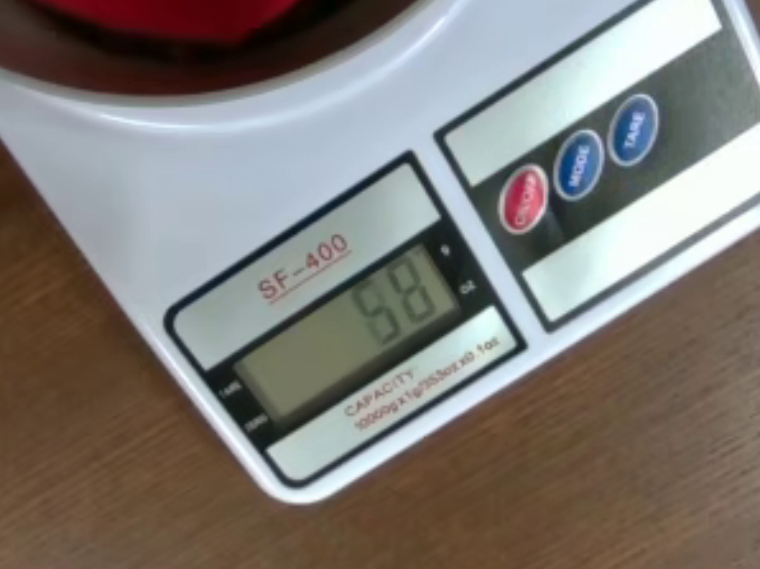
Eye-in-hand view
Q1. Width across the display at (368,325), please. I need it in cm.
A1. 1.8 cm

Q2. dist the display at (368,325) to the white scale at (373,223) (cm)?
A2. 2.4 cm

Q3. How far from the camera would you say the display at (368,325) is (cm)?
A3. 19.5 cm

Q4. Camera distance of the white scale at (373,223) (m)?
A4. 0.188 m

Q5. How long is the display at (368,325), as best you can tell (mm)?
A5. 52 mm

